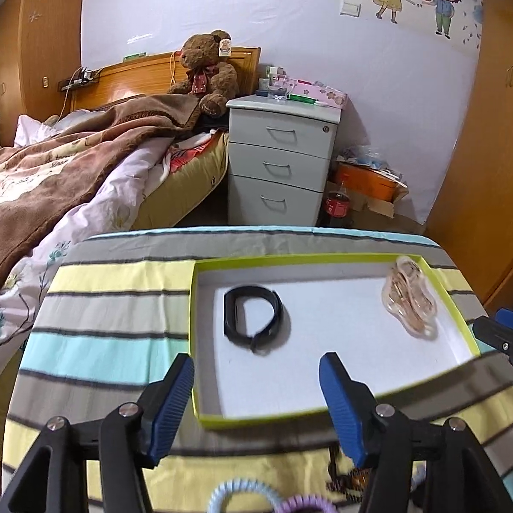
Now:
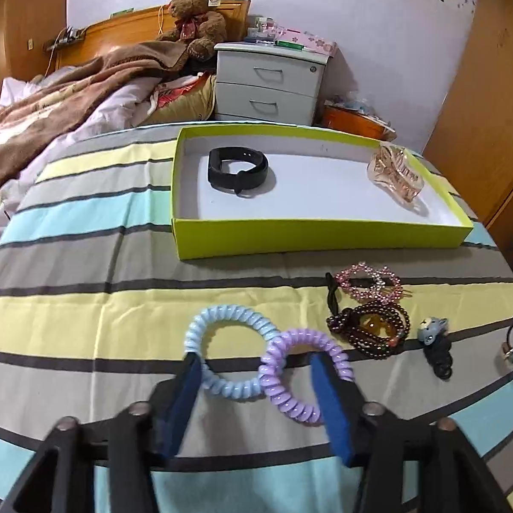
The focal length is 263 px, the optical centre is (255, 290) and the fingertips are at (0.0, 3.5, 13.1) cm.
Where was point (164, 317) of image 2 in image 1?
[194, 481]
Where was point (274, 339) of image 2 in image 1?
[280, 504]
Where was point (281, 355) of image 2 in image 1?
out of view
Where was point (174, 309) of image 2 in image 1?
[202, 475]
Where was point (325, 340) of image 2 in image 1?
[323, 502]
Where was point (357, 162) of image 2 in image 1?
[373, 279]
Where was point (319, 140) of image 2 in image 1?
[335, 264]
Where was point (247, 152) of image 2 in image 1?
[262, 292]
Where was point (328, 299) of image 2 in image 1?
[329, 465]
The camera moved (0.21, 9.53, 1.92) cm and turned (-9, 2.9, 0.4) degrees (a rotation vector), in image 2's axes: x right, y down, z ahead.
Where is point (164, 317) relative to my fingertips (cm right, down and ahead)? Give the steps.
Same point in image 1: (194, 481)
Lens distortion: too large to triangulate
Estimated depth ~ 14.4 cm
Right of the camera ~ -5.2 cm
Down from the camera ~ 1.6 cm
Offset = (right, down, depth) - fingertips = (-5.2, 1.6, 14.4) - (0.0, 3.5, 13.1) = (-5.2, -1.9, 1.3) cm
If I closed now, would that point be between the fingertips? no
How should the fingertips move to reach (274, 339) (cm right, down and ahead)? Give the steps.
Same point in image 1: (280, 504)
Lens distortion: too large to triangulate
Estimated depth ~ 13.6 cm
Right of the camera = (x - centre x) * depth / focal length = (274 - 255) * 13.6 / 263 = 1.0 cm
Down from the camera = (y - centre y) * depth / focal length = (339 - 290) * 13.6 / 263 = 2.5 cm
Offset = (right, down, depth) - fingertips = (1.0, 2.5, 13.6) - (0.0, 3.5, 13.1) = (1.0, -1.0, 0.5) cm
If I closed now, would that point be between the fingertips? maybe
